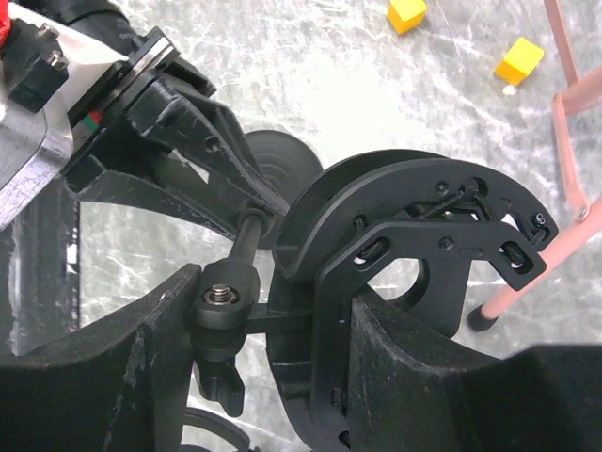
What's the distance to pixel (537, 303) from the camera position? -> 37.5 cm
How far apart, point to point, are pixel (46, 315) and pixel (537, 303)? -> 47.7 cm
Where along the depth axis is pixel (185, 35), counting from the camera? -> 42.0 cm
Let me check the distance from pixel (183, 279) to pixel (185, 35). -> 37.4 cm
Estimate the distance between the camera and pixel (46, 315). -> 40.7 cm
Please verify whether the lens is less than 30 cm from pixel (92, 156). Reply YES or NO. -> YES
Which of pixel (231, 65) and pixel (477, 189) is at the greater distance from the camera? -> pixel (231, 65)
